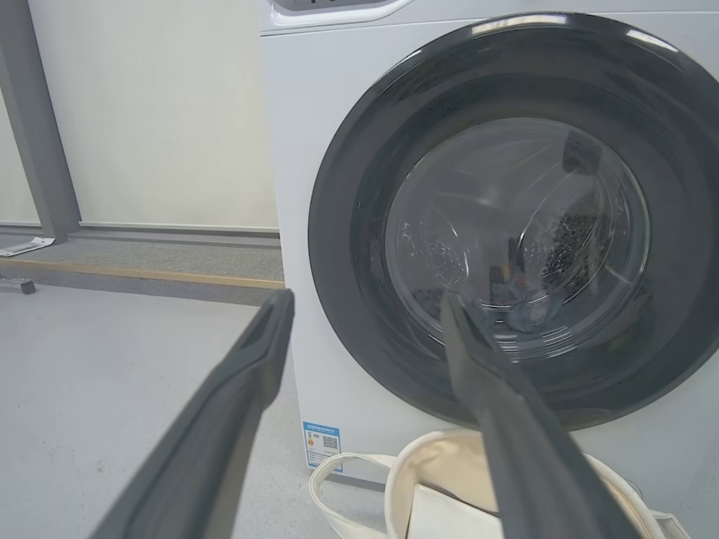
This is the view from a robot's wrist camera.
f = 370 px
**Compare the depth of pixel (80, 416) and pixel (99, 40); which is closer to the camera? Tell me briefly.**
Pixel (80, 416), it seems.

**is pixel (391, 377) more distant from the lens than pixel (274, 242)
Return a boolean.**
false

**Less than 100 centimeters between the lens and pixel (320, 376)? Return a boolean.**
true

